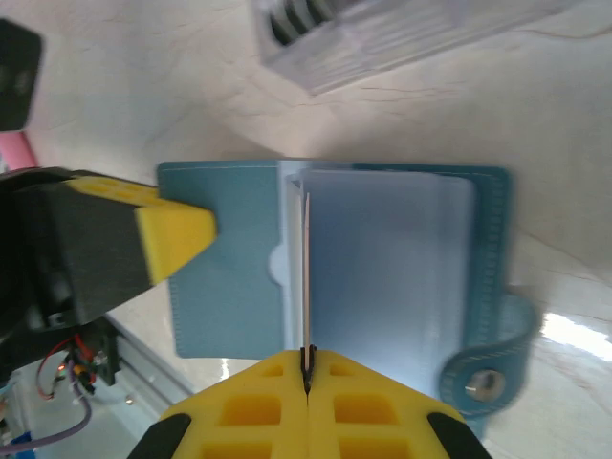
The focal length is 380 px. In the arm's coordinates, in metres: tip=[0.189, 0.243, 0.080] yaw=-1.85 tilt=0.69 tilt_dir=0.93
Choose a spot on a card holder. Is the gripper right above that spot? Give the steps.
Card holder: pixel (392, 259)
Spot straight below the gripper: (400, 299)
Offset right in the image ≈ -0.003 m
Offset up in the image ≈ 0.015 m
Image right, in the arm's axes = (cos(yaw), sin(yaw)) = (cos(-1.85), sin(-1.85)) = (-0.276, -0.961)
Image up, in the arm's axes = (-sin(yaw), cos(yaw)) = (0.961, -0.276)
Move = offset right × image right + offset up × image up = -0.003 × (-0.276, -0.961) + 0.015 × (0.961, -0.276) = (0.015, -0.001) m
Goal = tip + move = (0.189, 0.243) + (0.015, -0.001) = (0.204, 0.242) m
Distance to move = √(0.015² + (-0.001)²) = 0.015 m
Lined up (within 0.02 m)? 0.015 < 0.02, so yes
